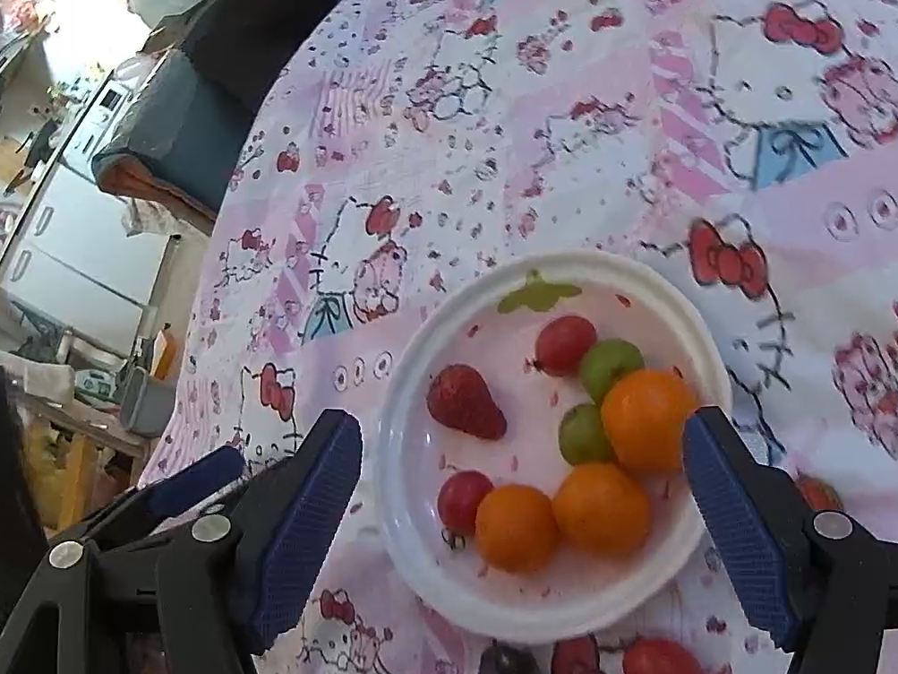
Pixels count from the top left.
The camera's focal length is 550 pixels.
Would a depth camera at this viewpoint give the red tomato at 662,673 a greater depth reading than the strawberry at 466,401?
no

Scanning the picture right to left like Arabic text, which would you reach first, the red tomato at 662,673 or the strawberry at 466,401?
the red tomato

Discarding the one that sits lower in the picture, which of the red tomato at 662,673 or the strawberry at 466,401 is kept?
the strawberry

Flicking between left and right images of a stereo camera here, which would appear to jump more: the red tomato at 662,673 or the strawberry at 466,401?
the red tomato

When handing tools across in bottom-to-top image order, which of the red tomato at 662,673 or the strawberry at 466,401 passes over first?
the red tomato

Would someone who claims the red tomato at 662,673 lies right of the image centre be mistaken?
no

